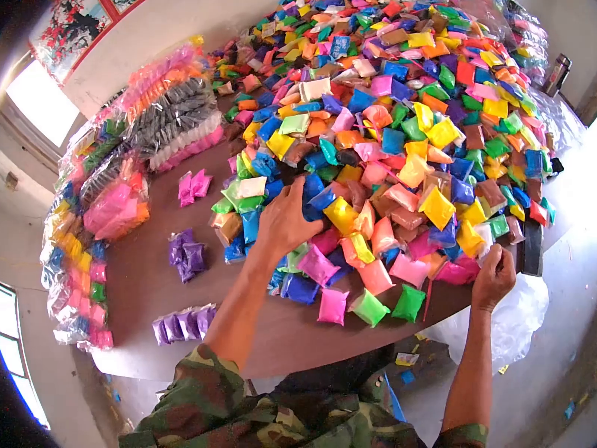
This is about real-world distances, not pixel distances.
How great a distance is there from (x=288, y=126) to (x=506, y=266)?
50.9cm

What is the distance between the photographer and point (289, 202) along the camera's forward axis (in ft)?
1.277

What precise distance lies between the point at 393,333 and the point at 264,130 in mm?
495

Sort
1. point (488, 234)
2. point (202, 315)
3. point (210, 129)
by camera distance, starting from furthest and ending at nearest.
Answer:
1. point (210, 129)
2. point (202, 315)
3. point (488, 234)

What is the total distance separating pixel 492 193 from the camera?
32.4 cm

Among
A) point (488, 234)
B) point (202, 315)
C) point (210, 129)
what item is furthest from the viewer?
point (210, 129)

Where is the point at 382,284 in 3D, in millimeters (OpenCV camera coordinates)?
(145, 107, 374)

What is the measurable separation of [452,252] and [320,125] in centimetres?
37.4

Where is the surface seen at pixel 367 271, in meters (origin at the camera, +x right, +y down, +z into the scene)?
(0.123, 0.086, 0.390)

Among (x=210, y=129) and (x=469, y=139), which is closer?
(x=469, y=139)

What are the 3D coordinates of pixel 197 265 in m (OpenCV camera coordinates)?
(-0.232, 0.094, 0.483)

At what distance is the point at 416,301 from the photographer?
34.8cm

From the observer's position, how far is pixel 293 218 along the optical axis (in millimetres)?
375

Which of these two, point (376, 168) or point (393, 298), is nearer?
point (393, 298)

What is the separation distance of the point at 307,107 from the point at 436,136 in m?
0.271

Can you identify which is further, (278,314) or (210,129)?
(210,129)

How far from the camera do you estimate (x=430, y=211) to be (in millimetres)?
333

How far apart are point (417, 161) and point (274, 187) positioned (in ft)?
0.964

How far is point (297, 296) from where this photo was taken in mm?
409

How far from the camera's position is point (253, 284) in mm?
332

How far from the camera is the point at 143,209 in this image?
588mm

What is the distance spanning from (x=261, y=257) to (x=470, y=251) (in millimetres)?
370

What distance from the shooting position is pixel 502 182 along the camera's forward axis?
0.339 m
